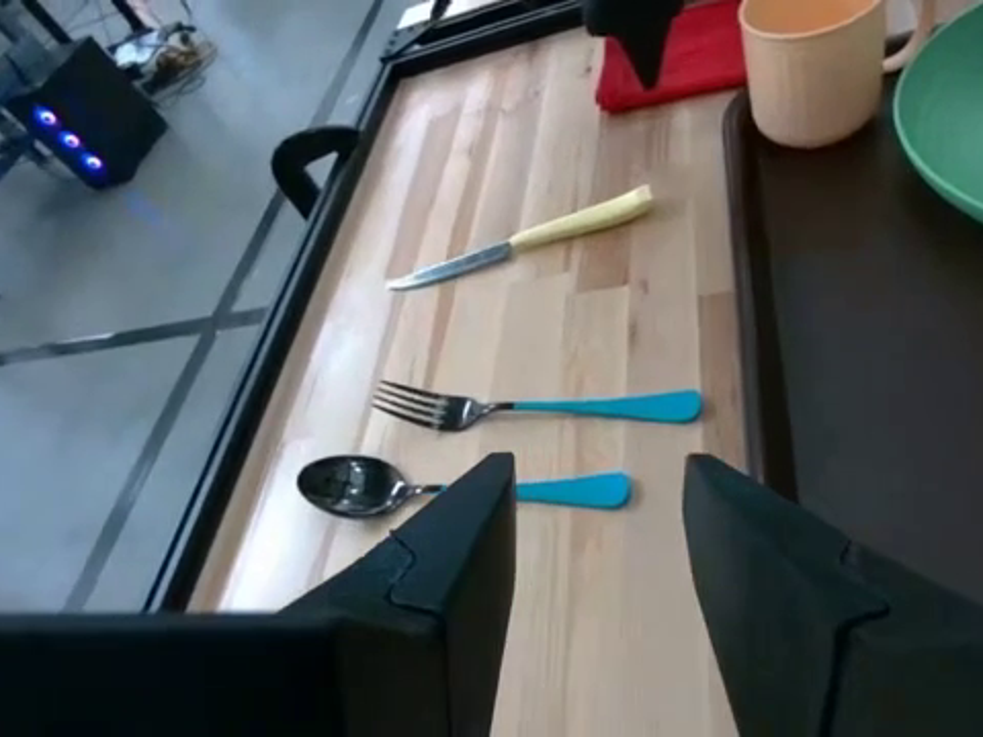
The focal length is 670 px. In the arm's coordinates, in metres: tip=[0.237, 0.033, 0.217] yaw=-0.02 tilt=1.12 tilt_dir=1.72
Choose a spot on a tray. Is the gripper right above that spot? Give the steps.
Tray: at (975, 375)
Where the gripper would land: below the picture
Gap right in the picture: about 0.137 m
Gap up in the picture: about 0.156 m
Picture right, in the arm's axes = (cos(yaw), sin(yaw)) = (cos(-0.02), sin(-0.02)) = (1.000, -0.020)
Picture up, in the arm's axes = (-sin(yaw), cos(yaw)) = (0.020, 1.000)
Move = gap right * picture right + gap up * picture up = 0.137 * (1.000, -0.020) + 0.156 * (0.020, 1.000) = (0.140, 0.153) m
Target = tip + move = (0.237, 0.033) + (0.140, 0.153) = (0.377, 0.186) m
Length of the move = sqrt(0.140^2 + 0.153^2) = 0.207 m
Lined up (within 0.02 m)? 0.207 >= 0.02, so no
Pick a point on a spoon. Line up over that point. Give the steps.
Spoon: at (351, 484)
Where the gripper would land: below the picture
Gap right in the picture: about -0.200 m
Gap up in the picture: about 0.159 m
Picture right, in the arm's axes = (cos(yaw), sin(yaw)) = (cos(-0.02), sin(-0.02)) = (1.000, -0.020)
Picture up, in the arm's axes = (-sin(yaw), cos(yaw)) = (0.020, 1.000)
Move = gap right * picture right + gap up * picture up = -0.200 * (1.000, -0.020) + 0.159 * (0.020, 1.000) = (-0.197, 0.163) m
Target = tip + move = (0.237, 0.033) + (-0.197, 0.163) = (0.040, 0.196) m
Length of the move = sqrt((-0.197)^2 + 0.163^2) = 0.256 m
Already lined up (within 0.02 m)? 0.256 >= 0.02, so no
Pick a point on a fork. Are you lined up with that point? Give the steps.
Fork: at (424, 408)
Where the gripper would land: below the picture
Gap right in the picture: about -0.165 m
Gap up in the picture: about 0.215 m
Picture right, in the arm's axes = (cos(yaw), sin(yaw)) = (cos(-0.02), sin(-0.02)) = (1.000, -0.020)
Picture up, in the arm's axes = (-sin(yaw), cos(yaw)) = (0.020, 1.000)
Move = gap right * picture right + gap up * picture up = -0.165 * (1.000, -0.020) + 0.215 * (0.020, 1.000) = (-0.161, 0.218) m
Target = tip + move = (0.237, 0.033) + (-0.161, 0.218) = (0.076, 0.251) m
Length of the move = sqrt((-0.161)^2 + 0.218^2) = 0.271 m
Lined up (within 0.02 m)? 0.271 >= 0.02, so no
